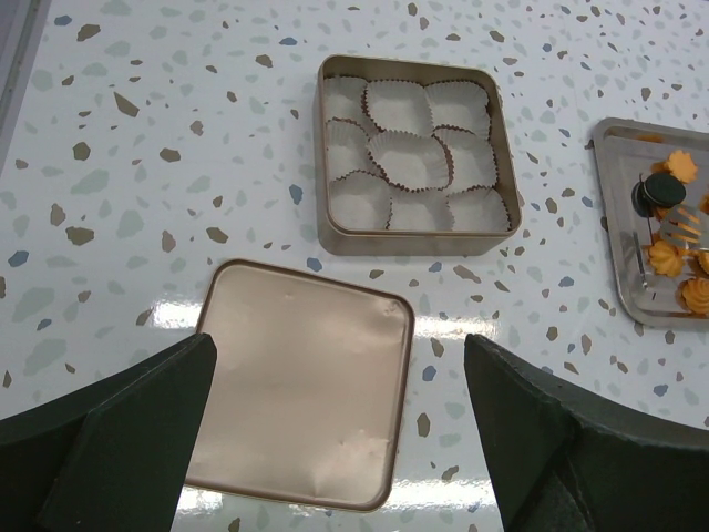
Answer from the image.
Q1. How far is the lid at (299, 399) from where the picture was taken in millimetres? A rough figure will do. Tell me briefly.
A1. About 366 mm.

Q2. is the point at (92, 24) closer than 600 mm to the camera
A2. Yes.

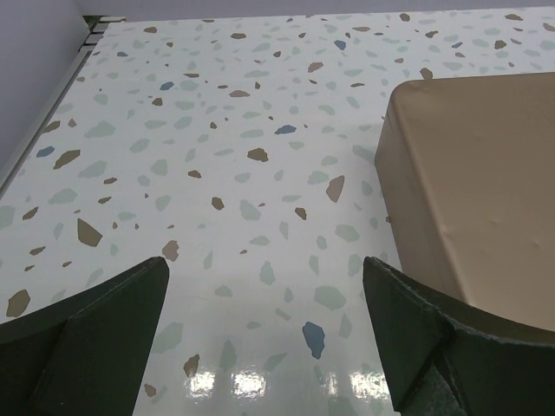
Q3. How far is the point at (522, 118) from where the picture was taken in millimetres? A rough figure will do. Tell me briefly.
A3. About 209 mm.

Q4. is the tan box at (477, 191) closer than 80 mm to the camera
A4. No.

